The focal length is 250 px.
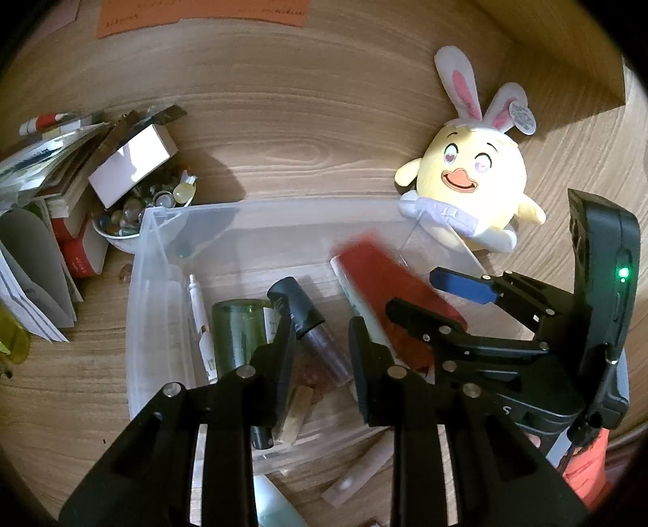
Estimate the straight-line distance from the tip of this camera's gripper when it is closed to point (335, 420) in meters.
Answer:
0.082

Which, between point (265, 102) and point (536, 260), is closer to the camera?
point (265, 102)

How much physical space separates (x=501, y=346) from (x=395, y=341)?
8.4cm

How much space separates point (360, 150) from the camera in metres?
0.306

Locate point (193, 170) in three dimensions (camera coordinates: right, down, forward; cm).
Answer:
(-14.5, -10.3, 23.7)

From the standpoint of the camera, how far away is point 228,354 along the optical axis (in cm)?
12.5

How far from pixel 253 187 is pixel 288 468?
289mm

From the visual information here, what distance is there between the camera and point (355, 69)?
0.703ft

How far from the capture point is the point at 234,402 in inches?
2.41

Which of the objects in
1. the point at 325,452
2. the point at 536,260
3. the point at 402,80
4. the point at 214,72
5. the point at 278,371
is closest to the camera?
the point at 278,371

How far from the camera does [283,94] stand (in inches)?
8.49

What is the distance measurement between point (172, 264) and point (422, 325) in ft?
0.615

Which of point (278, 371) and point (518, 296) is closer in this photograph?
point (278, 371)

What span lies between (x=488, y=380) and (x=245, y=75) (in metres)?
0.298

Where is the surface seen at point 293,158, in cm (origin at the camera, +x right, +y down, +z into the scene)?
(-3.7, -12.5, 28.1)

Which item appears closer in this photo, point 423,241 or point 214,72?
point 214,72

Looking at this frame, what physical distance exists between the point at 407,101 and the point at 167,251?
323 millimetres

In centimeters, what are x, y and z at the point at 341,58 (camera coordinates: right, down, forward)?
(1.9, -21.7, 20.0)

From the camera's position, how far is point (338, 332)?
7.95 inches

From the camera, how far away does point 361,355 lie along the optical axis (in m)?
0.088

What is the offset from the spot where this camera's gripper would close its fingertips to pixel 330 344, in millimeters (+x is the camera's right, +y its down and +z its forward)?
(5, 23, 38)

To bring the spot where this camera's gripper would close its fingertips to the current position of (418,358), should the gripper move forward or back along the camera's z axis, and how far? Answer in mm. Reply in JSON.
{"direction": "forward", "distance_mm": 29}

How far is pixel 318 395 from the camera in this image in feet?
0.490

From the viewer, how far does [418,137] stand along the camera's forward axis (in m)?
0.317

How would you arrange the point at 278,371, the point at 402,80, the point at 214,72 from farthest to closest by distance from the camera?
the point at 402,80
the point at 214,72
the point at 278,371

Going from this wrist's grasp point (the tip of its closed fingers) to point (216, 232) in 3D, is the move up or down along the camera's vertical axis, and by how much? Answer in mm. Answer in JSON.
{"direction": "up", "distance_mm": 57}

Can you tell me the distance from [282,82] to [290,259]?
0.602 feet
